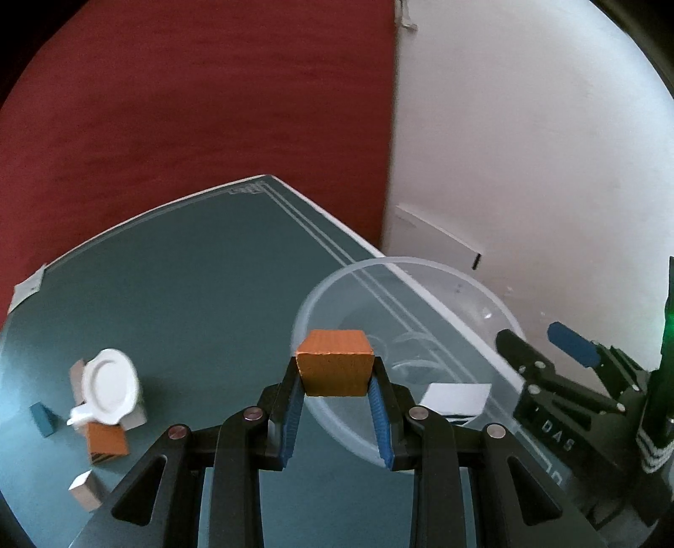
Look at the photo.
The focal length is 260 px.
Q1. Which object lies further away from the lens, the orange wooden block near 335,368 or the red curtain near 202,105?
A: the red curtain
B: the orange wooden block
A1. A

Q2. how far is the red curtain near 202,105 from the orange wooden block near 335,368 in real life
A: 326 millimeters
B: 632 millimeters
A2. B

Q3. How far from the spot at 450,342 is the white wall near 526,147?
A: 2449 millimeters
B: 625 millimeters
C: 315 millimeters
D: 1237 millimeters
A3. B

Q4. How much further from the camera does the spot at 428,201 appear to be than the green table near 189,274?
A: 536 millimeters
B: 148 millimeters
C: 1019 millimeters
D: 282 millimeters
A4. A

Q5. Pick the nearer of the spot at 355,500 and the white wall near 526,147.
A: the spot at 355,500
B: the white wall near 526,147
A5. A

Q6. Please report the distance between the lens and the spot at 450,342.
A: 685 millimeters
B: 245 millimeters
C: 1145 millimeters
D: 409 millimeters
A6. B

